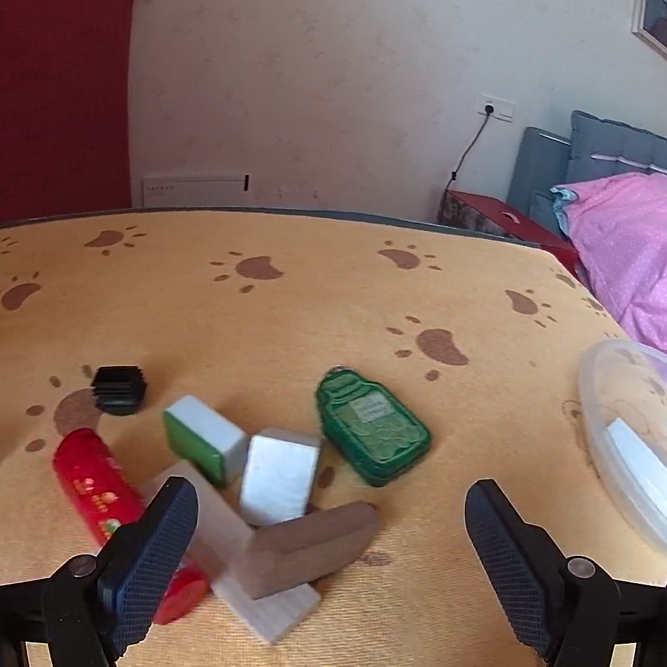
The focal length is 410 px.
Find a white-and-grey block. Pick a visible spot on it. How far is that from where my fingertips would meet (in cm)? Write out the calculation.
Where the fingertips would meet: pixel (328, 479), depth ≈ 13.1 cm
White-and-grey block: pixel (279, 476), depth ≈ 18.0 cm
Ahead = object depth - fingertip depth = 18.0 - 13.1 = 4.9 cm
Right of the fingertips ≈ -2.2 cm
Down from the fingertips ≈ 1.2 cm
Total distance = √(ahead² + right² + down²) = √(4.9² + (-2.2)² + 1.2²) = 5.5 cm
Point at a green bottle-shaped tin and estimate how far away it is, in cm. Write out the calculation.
Pixel: (372, 430)
Opposite edges: (323, 378), (410, 469)
Apparent size = √((410 - 323)² + (469 - 378)²) = 126 px
Physical size ≈ 6.8 cm
Depth = focal length · physical size / apparent size = 410 · 6.8 / 126 = 22.1 cm
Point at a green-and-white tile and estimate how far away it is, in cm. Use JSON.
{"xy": [202, 437], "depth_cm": 17.8}
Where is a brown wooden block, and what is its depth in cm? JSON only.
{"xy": [315, 546], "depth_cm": 13.6}
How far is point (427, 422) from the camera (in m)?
0.241
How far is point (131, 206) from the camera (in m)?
1.343
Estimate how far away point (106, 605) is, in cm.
6.1
